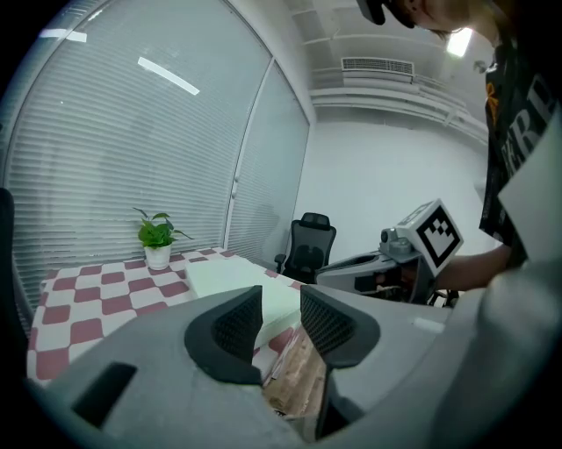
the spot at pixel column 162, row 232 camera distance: 0.39 m
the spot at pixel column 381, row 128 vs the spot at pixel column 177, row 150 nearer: the spot at pixel column 177, row 150
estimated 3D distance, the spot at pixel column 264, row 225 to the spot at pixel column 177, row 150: 0.91 m
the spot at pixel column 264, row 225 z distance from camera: 1.24 m
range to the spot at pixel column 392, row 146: 1.42 m
